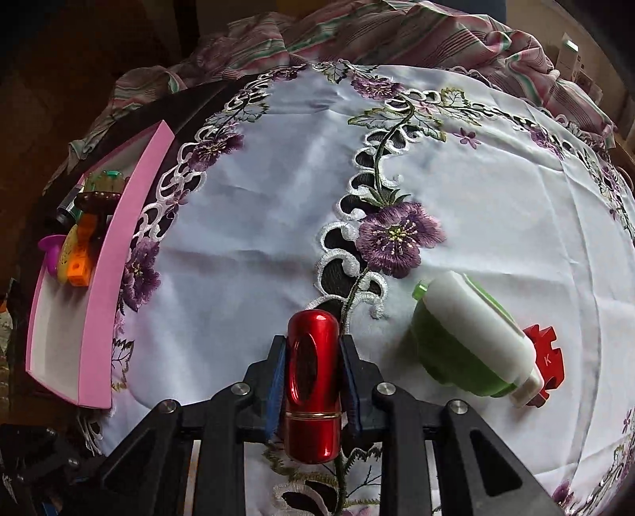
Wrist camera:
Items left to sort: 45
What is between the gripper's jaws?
A shiny red cylinder-shaped object is between the jaws.
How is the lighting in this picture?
The white cloth is brightly lit, while the corners of the picture are quite dark.
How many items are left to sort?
There are 45 items left to sort.
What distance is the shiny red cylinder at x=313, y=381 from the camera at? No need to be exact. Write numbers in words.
Ten centimetres
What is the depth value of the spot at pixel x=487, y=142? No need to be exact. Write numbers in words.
Seventeen centimetres
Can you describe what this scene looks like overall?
A round surface is covered with a white cloth that has embroidered purple flowers and cutwork along its edges. Several objects sit on it, including an open box with small colorful items on the left and a green and white object with a red piece by it on the right. A dark gripper reaches in from the bottom, and a striped cloth is bunched up at the back.
